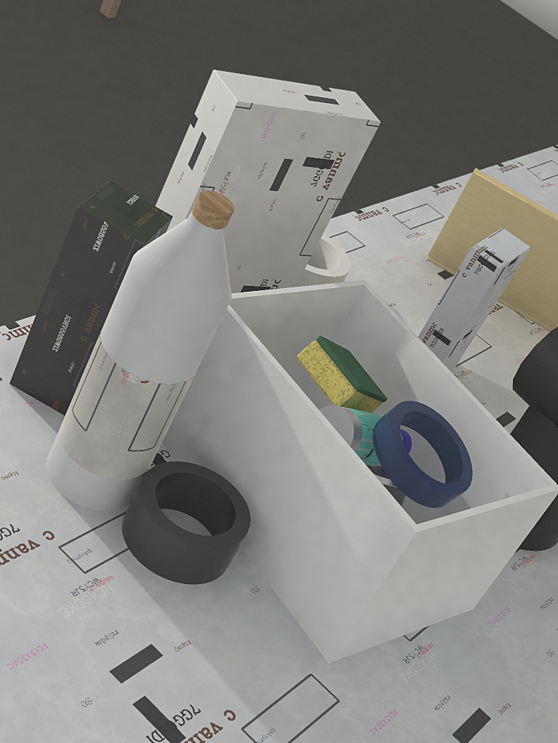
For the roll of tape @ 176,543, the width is 0.10 m.
